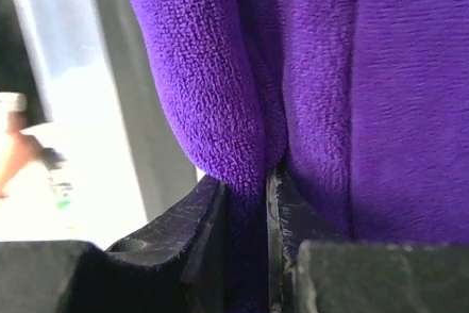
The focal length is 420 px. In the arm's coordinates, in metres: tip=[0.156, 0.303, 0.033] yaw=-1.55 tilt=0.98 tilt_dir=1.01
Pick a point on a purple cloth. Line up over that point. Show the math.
Purple cloth: pixel (383, 28)
Where the gripper would land: (291, 151)
Error right in the picture ~ 0.042 m
Error up in the picture ~ 0.055 m
Picture right, in the arm's axes = (cos(yaw), sin(yaw)) = (cos(-1.55), sin(-1.55)) = (0.021, -1.000)
Picture up, in the arm's axes = (-sin(yaw), cos(yaw)) = (1.000, 0.021)
Move = error right * picture right + error up * picture up = 0.042 * (0.021, -1.000) + 0.055 * (1.000, 0.021) = (0.056, -0.041) m
New position = tip + move = (0.156, 0.303) + (0.056, -0.041) = (0.212, 0.262) m
Distance to move = sqrt(0.056**2 + (-0.041)**2) = 0.069 m
Lined up already (within 0.02 m)? 0.069 >= 0.02, so no
